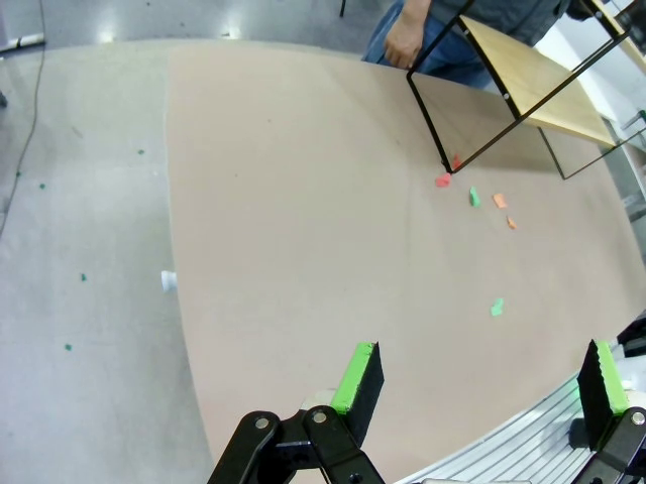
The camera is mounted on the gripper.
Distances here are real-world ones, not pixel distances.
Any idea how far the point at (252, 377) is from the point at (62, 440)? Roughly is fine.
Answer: Just about 84 cm.
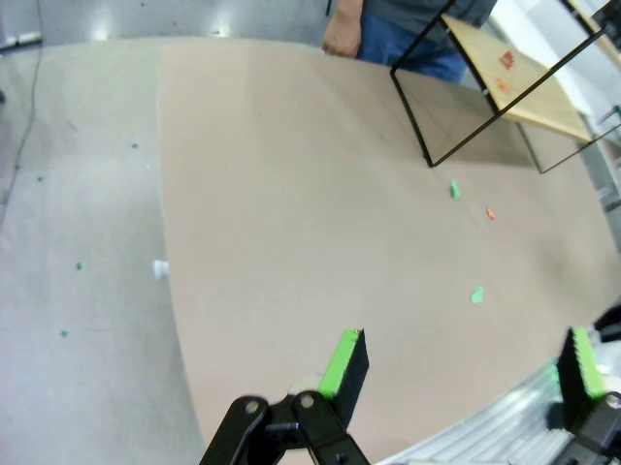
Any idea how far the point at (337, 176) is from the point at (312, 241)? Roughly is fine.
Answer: Just about 12 cm.
